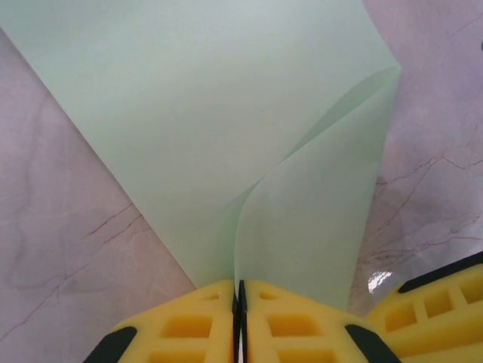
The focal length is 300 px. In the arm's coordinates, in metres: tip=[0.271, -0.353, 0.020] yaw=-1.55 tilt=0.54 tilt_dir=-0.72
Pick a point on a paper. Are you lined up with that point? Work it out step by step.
Paper: pixel (235, 116)
Where the gripper would land: (237, 292)
Error right in the picture ≈ -0.001 m
Error up in the picture ≈ 0.055 m
Picture right, in the arm's axes = (cos(yaw), sin(yaw)) = (cos(-1.55), sin(-1.55)) = (0.021, -1.000)
Picture up, in the arm's axes = (-sin(yaw), cos(yaw)) = (1.000, 0.021)
Move = error right × picture right + error up × picture up = -0.001 × (0.021, -1.000) + 0.055 × (1.000, 0.021) = (0.055, 0.002) m
Goal = tip + move = (0.271, -0.353) + (0.055, 0.002) = (0.326, -0.351) m
Length of the move = √(0.055² + 0.002²) = 0.055 m
Lined up (within 0.02 m)? 0.055 ≥ 0.02, so no
